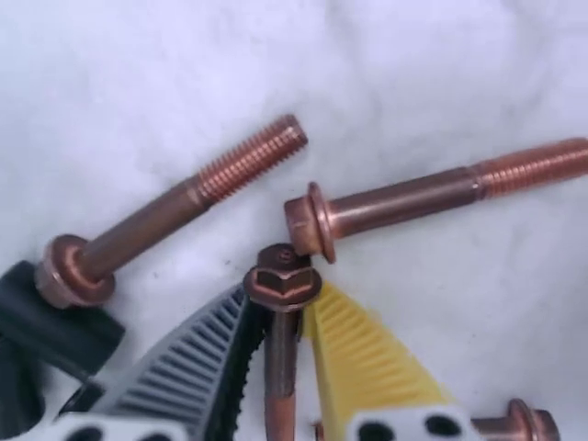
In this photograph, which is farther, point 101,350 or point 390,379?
point 101,350

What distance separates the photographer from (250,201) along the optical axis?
125mm

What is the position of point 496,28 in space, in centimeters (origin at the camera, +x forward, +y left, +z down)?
(10.5, -5.1, -4.9)

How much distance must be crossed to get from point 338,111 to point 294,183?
0.024 metres

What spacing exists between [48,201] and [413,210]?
0.109m

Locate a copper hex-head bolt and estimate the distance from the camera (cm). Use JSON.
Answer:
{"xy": [280, 281], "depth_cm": 10.9}

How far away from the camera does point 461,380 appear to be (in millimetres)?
146

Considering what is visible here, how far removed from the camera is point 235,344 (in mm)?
101

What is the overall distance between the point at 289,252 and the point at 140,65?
66 millimetres

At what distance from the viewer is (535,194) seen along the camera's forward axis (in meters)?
0.120

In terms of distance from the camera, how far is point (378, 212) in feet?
0.371

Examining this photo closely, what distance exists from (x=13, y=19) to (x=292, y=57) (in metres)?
0.075

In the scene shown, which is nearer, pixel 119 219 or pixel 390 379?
pixel 390 379

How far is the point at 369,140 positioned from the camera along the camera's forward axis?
4.59 inches

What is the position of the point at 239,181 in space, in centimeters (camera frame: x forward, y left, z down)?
(11.4, 1.5, -1.1)

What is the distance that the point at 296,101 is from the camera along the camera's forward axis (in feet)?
0.373

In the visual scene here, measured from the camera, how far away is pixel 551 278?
5.09 inches
